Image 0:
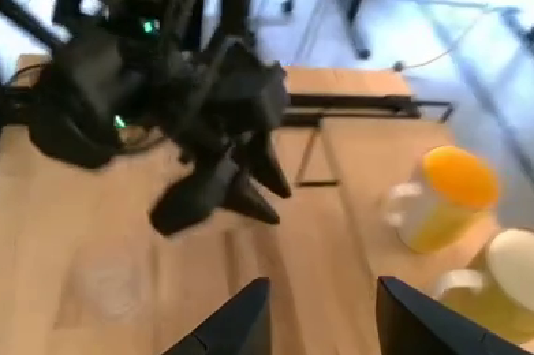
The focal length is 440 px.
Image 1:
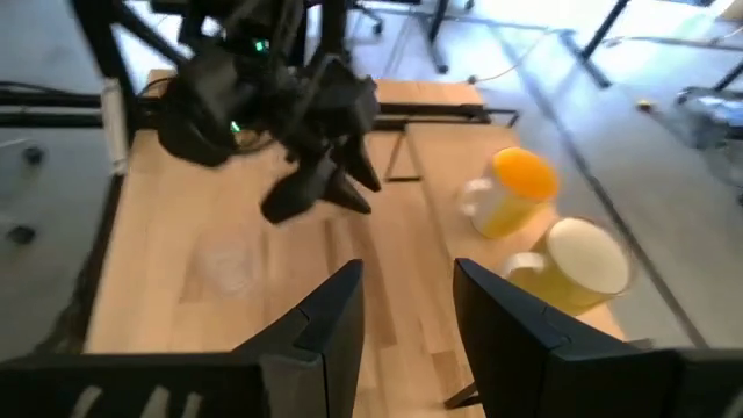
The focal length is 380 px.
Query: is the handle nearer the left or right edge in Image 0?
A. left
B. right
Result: B. right
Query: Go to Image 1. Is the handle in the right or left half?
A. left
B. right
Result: B. right
